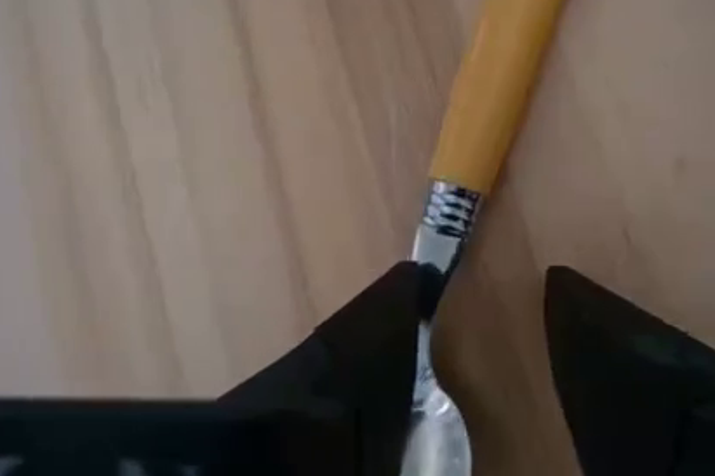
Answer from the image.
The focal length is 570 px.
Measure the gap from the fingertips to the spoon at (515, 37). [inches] 2.0 inches
